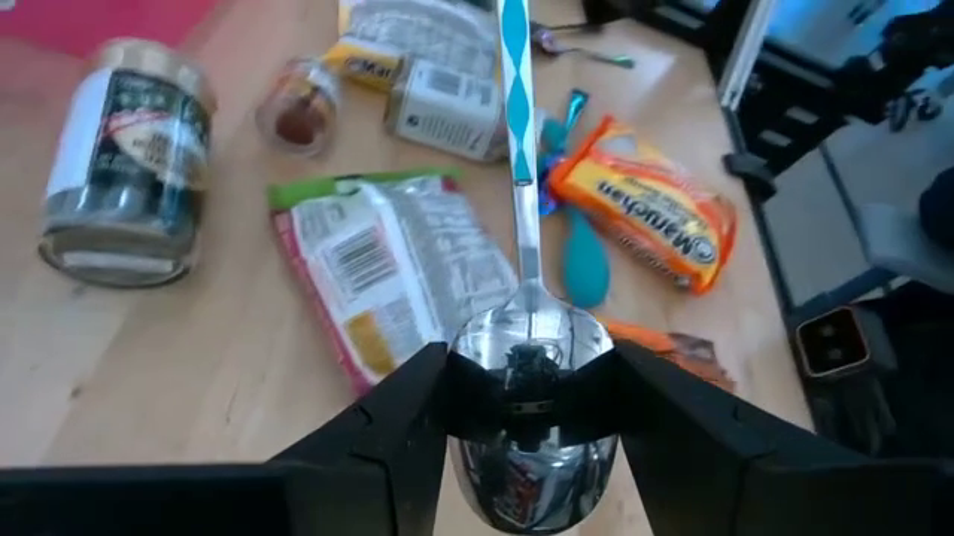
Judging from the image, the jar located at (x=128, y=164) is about 12.3 cm long.
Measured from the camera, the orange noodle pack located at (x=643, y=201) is 33.9 cm away.
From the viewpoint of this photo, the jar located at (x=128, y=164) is 19.9 cm away.
